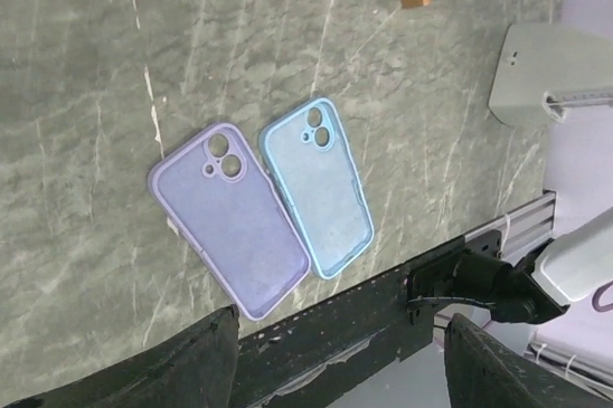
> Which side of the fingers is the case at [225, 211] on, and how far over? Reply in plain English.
The side offset from the fingertips to the case at [225, 211] works out to 9.7 centimetres left.
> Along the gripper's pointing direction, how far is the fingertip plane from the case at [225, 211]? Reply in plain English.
The case at [225, 211] lies ahead of the gripper tips, along the gripper axis, by 17.4 centimetres.
